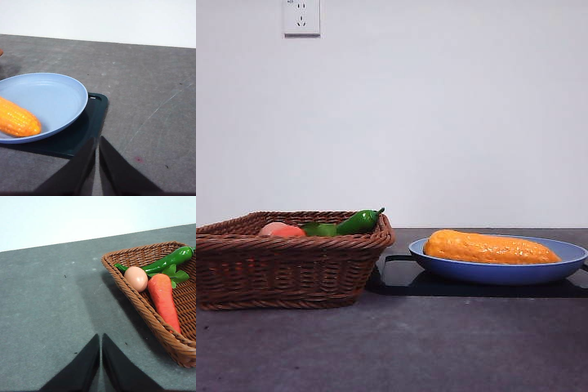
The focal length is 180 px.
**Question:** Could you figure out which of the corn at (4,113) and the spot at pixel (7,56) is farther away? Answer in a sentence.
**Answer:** Depth comparison of the corn at (4,113) and the spot at pixel (7,56): the farther is the spot at pixel (7,56).

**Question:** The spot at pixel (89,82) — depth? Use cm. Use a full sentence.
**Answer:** The camera's distance to the spot at pixel (89,82) comes out to 44.4 centimeters.

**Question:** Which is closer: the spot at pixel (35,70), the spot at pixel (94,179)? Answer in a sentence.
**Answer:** Out of the spot at pixel (35,70) and the spot at pixel (94,179), closest to the camera is the spot at pixel (94,179).

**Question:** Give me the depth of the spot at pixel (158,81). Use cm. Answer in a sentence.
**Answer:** The camera is separated from the spot at pixel (158,81) by 45.3 centimeters.

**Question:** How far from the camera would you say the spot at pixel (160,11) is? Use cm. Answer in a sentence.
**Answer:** Measured from the camera, the spot at pixel (160,11) is 63.0 centimeters away.

